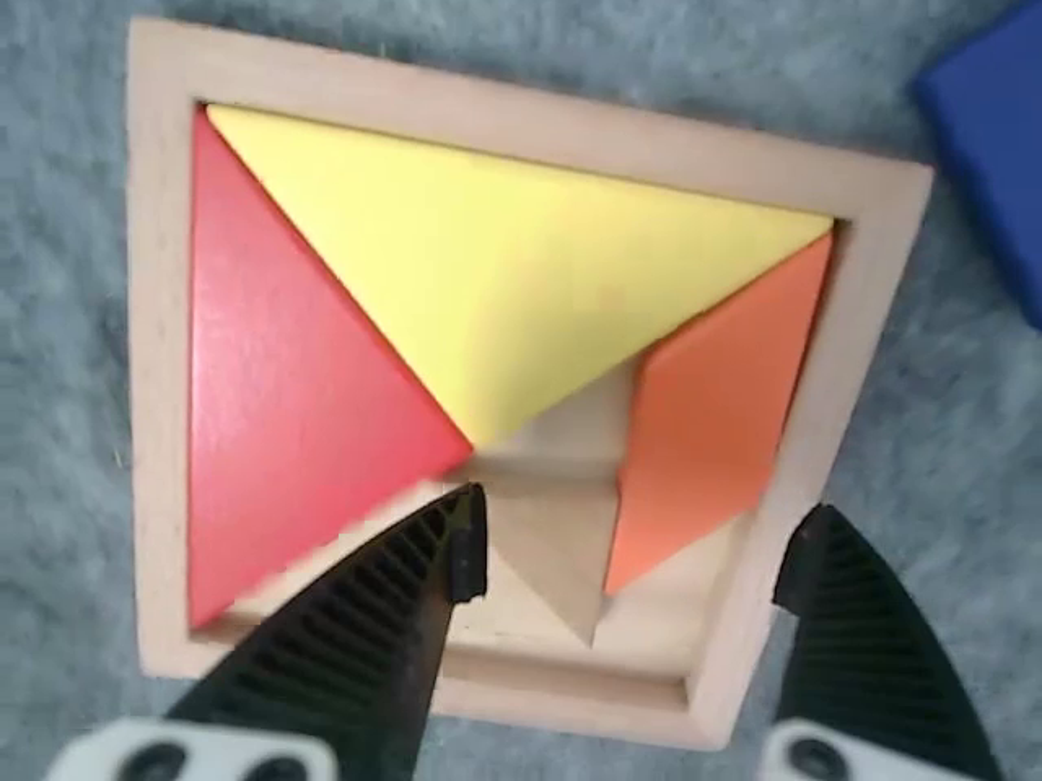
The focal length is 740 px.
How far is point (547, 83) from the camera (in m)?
0.12
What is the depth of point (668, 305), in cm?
12.4
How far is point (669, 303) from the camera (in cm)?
12.4
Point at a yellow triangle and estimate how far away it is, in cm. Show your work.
Location: (503, 267)
Edge pixels: (468, 440), (520, 161)
Apparent size = √((520 - 468)² + (440 - 161)²) = 284 px
Actual size ≈ 4.9 cm
Distance from the camera = focal length · actual size / apparent size = 740 · 4.9 / 284 = 12.8 cm
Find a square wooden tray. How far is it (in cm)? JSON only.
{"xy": [160, 324], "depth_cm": 12.7}
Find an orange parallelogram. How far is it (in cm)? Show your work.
Location: (709, 409)
Edge pixels: (634, 390), (783, 432)
Apparent size = √((783 - 634)² + (432 - 390)²) = 155 px
Actual size ≈ 2.8 cm
Distance from the camera = focal length · actual size / apparent size = 740 · 2.8 / 155 = 13.4 cm
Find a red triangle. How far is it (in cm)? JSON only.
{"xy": [285, 381], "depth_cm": 13.1}
